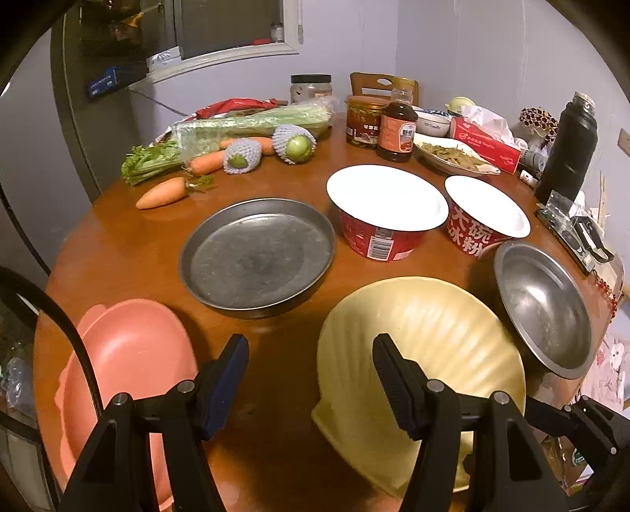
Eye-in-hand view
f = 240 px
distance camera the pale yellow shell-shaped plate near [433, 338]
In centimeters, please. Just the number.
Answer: 15
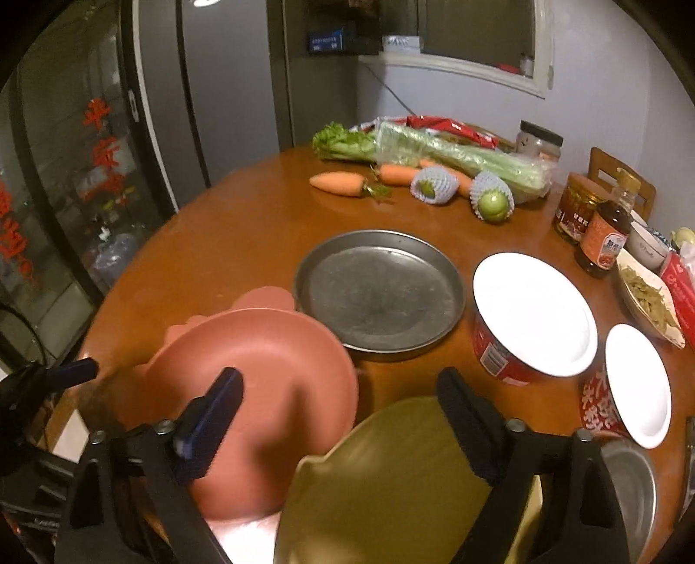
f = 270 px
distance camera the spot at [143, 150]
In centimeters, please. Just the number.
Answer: 108
